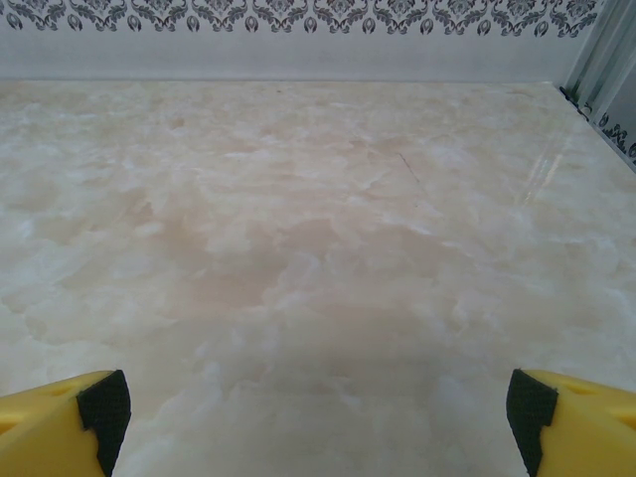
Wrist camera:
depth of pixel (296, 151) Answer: ~31.4cm
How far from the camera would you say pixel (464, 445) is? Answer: ~16.6cm
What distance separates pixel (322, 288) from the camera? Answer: ~22.2cm
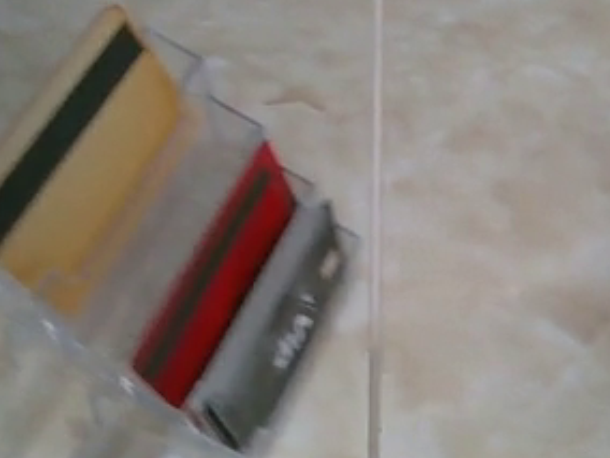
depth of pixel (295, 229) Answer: ~31.2cm
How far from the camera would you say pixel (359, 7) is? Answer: ~42.8cm
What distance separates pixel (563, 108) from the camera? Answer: ~41.9cm
